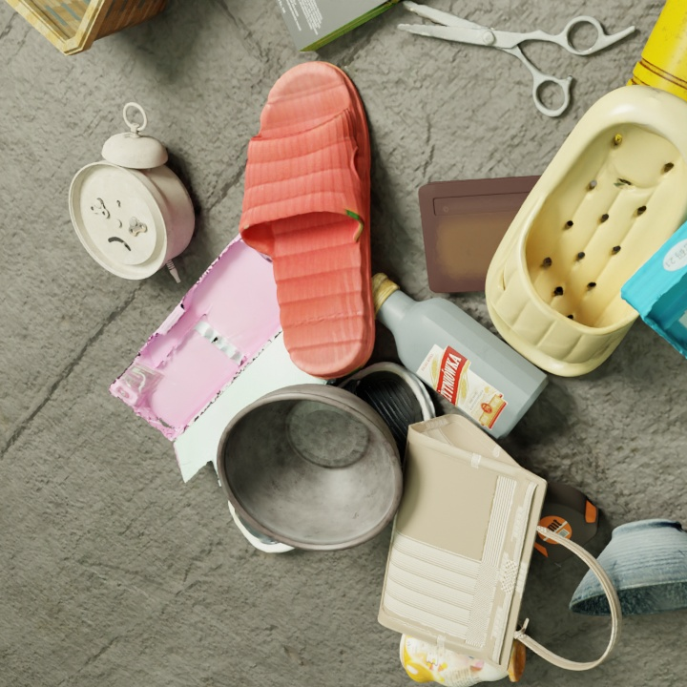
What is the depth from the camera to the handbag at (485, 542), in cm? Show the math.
Edges: (461, 416), (461, 655)
Real size across the line of sight ≈ 18.2 cm
Apparent size = 655 - 416 = 239 px
Focal length ≈ 880 px
Depth = focal length × real size / apparent size = 880 × 18.2 / 239 = 67.0 cm
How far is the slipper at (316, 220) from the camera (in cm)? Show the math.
Edges: (304, 62), (312, 376)
Real size across the line of sight ≈ 24.2 cm
Apparent size = √((312 - 304)² + (376 - 62)²) = 314 px
Depth = focal length × real size / apparent size = 880 × 24.2 / 314 = 67.8 cm
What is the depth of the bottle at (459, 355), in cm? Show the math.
Edges: (372, 279), (532, 403)
Real size across the line of sight ≈ 16.2 cm
Apparent size = √((532 - 372)² + (403 - 279)²) = 202 px
Depth = focal length × real size / apparent size = 880 × 16.2 / 202 = 70.6 cm
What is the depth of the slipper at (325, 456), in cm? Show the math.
Edges: (233, 419), (433, 417)
Real size across the line of sight ≈ 17.9 cm
Apparent size = √((433 - 233)² + (419 - 417)²) = 200 px
Depth = focal length × real size / apparent size = 880 × 17.9 / 200 = 78.8 cm
